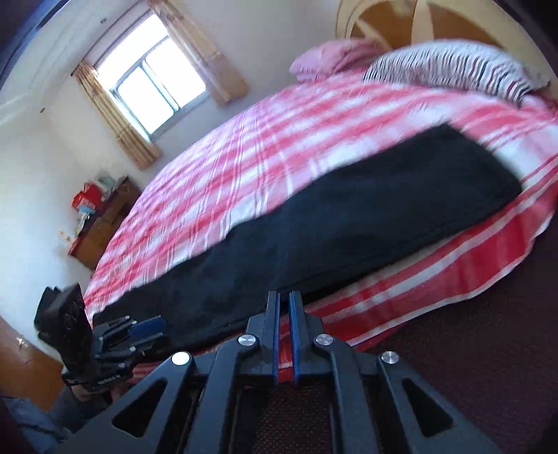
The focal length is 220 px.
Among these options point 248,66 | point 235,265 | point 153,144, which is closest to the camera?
point 235,265

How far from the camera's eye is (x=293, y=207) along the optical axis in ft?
0.667

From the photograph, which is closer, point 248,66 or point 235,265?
point 235,265

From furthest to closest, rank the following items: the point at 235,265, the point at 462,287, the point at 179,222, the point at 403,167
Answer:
the point at 179,222 → the point at 235,265 → the point at 403,167 → the point at 462,287

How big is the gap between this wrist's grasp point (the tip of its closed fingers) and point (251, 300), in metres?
0.055

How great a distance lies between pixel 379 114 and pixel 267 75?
2075mm

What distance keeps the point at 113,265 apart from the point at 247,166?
2.043 feet

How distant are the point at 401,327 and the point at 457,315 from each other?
4.7 cm

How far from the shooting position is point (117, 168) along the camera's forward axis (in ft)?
6.992

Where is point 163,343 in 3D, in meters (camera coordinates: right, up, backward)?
(-0.132, -0.115, -0.195)

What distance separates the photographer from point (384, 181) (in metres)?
0.153

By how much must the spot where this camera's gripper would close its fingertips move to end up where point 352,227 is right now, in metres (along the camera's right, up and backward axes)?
(0.048, 0.045, -0.013)

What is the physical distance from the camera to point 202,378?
63 mm

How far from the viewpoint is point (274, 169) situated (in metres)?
0.378

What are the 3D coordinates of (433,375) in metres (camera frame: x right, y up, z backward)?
(0.105, -0.092, -0.097)

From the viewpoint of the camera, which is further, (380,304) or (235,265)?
(235,265)

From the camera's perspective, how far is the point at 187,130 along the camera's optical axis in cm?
206.0

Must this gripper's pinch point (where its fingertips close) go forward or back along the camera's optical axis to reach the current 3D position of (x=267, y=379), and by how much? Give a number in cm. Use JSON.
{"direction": "back", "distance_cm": 6.3}

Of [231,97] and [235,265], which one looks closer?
[235,265]

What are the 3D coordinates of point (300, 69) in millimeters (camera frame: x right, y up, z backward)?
(123, 1075, -1037)

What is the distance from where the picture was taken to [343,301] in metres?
0.131

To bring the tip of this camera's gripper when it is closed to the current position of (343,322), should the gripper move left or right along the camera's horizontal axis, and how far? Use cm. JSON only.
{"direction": "right", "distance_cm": 4.0}

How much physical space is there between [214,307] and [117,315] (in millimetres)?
361

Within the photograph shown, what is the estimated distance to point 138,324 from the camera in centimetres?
21.6

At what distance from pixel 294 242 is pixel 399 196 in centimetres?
8.8

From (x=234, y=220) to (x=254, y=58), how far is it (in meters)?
2.251

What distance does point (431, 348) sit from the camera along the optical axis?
110 millimetres
